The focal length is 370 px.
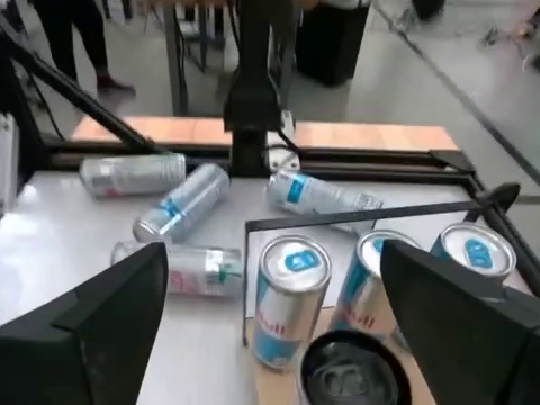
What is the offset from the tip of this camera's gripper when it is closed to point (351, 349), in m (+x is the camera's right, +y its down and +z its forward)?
(0.043, 0.061, 0.092)

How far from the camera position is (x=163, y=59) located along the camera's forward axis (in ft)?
9.253

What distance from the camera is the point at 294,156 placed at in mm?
630

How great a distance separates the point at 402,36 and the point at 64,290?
404.6 cm

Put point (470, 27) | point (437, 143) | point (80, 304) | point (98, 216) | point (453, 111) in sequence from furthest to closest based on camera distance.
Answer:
point (470, 27) → point (453, 111) → point (437, 143) → point (98, 216) → point (80, 304)

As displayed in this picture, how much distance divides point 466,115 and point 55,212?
2685 millimetres

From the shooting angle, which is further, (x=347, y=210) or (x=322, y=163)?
(x=322, y=163)

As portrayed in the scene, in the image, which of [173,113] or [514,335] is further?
[173,113]

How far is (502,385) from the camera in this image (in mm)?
69

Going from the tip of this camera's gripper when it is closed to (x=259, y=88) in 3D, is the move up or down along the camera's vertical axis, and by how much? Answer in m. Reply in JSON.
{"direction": "up", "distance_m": 0.177}

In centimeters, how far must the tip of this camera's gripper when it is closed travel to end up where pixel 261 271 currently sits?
15.5

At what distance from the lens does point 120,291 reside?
0.235ft

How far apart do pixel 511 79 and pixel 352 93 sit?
1428 mm

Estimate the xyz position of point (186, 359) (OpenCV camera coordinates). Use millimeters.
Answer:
(-89, 167, 382)

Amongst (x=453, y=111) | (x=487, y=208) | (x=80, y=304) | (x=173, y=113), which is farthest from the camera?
(x=453, y=111)

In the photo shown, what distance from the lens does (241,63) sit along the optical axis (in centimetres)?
49.4

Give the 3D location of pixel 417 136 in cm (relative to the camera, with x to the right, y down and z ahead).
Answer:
(29.0, -13.0, 74.9)

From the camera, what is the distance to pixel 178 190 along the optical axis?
0.495 m

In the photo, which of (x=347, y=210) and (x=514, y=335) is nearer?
(x=514, y=335)

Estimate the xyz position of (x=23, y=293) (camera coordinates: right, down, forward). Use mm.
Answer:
(-301, 111, 420)

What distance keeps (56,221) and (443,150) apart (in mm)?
658

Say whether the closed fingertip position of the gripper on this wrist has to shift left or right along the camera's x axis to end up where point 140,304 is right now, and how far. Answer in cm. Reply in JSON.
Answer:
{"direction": "left", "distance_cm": 3.0}

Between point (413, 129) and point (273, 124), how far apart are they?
0.362 m

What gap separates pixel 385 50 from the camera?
135.41 inches

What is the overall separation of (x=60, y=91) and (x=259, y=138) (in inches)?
11.86

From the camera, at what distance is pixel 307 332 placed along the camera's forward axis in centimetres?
29.4

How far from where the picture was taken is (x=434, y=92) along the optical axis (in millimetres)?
2815
